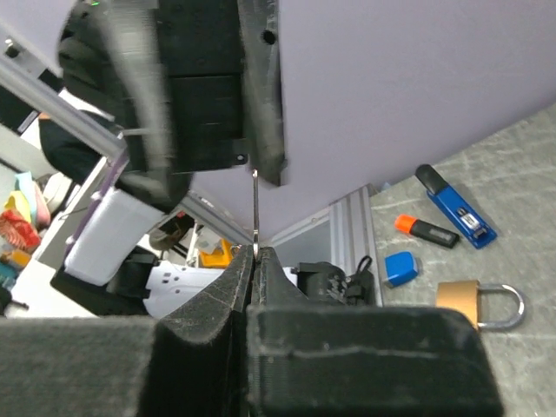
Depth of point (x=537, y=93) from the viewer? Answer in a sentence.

Point (x=537, y=93) sits about 22.7 in away.

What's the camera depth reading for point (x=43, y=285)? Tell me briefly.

Roughly 91.0 in from the viewpoint.

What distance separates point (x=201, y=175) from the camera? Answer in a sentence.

It's roughly 29.8 in from the lens.

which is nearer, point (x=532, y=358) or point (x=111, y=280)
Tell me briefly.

Closer: point (x=532, y=358)

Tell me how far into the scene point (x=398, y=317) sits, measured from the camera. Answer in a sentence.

The depth is 1.3 in.

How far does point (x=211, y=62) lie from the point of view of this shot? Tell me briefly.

About 7.5 in from the camera.

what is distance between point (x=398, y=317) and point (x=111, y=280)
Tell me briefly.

About 19.4 in apart.

